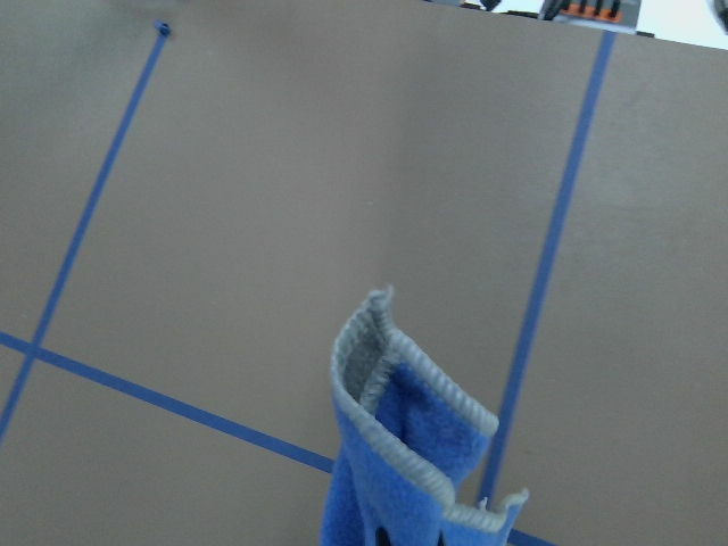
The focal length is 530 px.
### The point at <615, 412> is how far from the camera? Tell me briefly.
It's roughly 376 mm from the lens.

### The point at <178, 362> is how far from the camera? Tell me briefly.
It's roughly 436 mm from the lens.

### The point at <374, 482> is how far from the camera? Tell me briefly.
It's roughly 134 mm from the lens.

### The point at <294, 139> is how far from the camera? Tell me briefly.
It's roughly 471 mm from the lens.

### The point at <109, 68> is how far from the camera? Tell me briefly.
It's roughly 522 mm from the lens.

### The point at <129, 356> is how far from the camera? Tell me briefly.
It's roughly 444 mm from the lens.

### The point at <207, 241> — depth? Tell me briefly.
459 mm or so.

